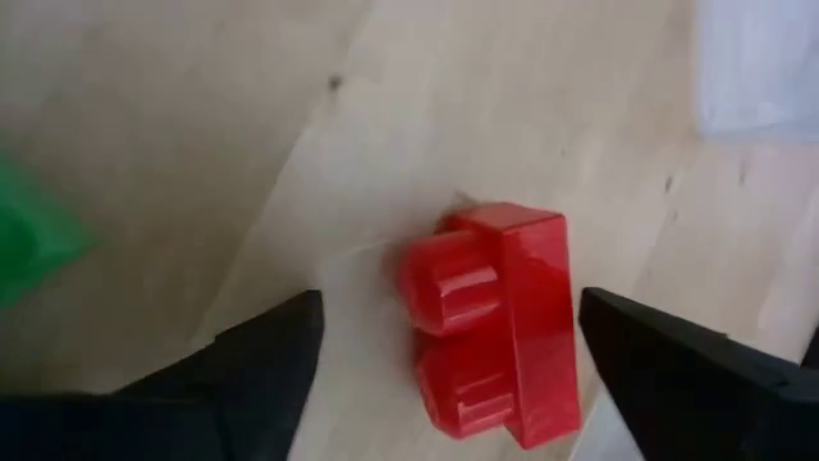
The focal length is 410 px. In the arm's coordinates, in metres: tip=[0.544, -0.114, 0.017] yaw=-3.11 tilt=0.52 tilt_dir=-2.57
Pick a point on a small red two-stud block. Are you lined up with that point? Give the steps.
Small red two-stud block: at (493, 325)
Spot straight below the gripper: (452, 301)
Error right in the picture ~ 0.009 m
Error up in the picture ~ -0.006 m
Picture right, in the arm's axes = (cos(yaw), sin(yaw)) = (cos(-3.11), sin(-3.11)) = (-1.000, -0.032)
Picture up, in the arm's axes = (-sin(yaw), cos(yaw)) = (0.032, -1.000)
Move = error right * picture right + error up * picture up = 0.009 * (-1.000, -0.032) + (-0.006) * (0.032, -1.000) = (-0.009, 0.006) m
Goal = tip + move = (0.544, -0.114) + (-0.009, 0.006) = (0.535, -0.108) m
Length of the move = sqrt((-0.009)**2 + 0.006**2) = 0.011 m
Lined up (within 0.02 m)? 0.011 < 0.02, so yes
